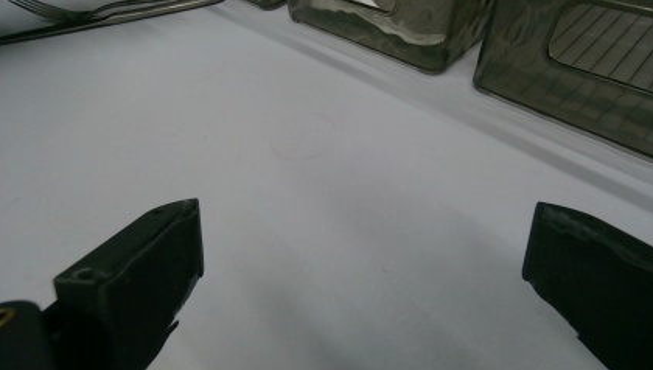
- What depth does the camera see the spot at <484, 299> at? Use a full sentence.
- As far as I can tell, the spot at <484, 299> is 12.8 cm from the camera.
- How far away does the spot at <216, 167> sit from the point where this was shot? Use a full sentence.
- The spot at <216, 167> appears at a camera distance of 18.7 cm.
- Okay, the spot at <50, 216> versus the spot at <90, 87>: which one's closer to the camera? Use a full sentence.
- Of the spot at <50, 216> and the spot at <90, 87>, the one in front from the camera's view is the spot at <50, 216>.
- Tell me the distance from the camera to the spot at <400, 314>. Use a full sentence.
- The scene depth at the spot at <400, 314> is 12.8 cm.
